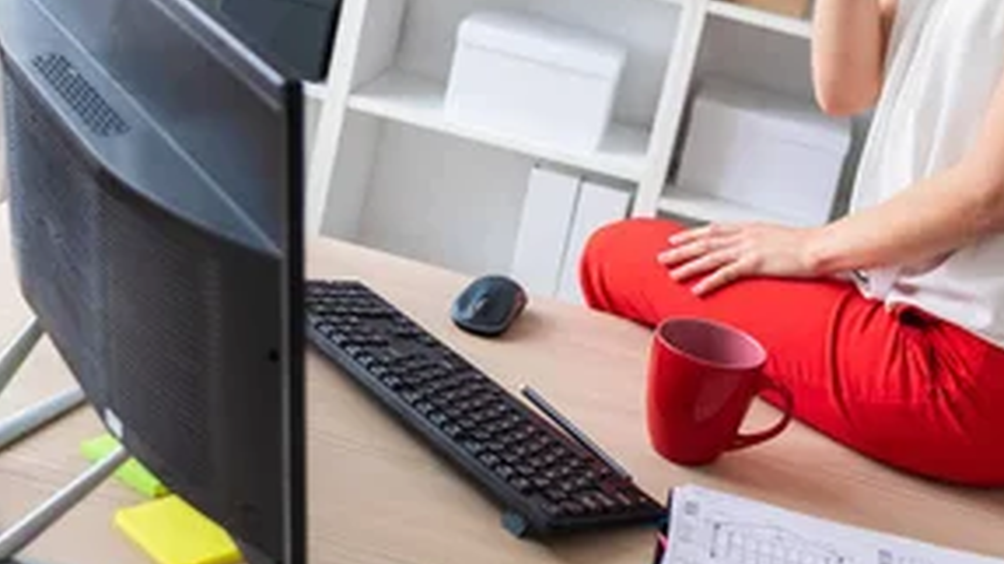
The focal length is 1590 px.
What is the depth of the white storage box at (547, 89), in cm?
276.6
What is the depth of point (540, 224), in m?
2.785
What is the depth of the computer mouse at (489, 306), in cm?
141.5
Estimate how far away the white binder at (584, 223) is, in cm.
276.2
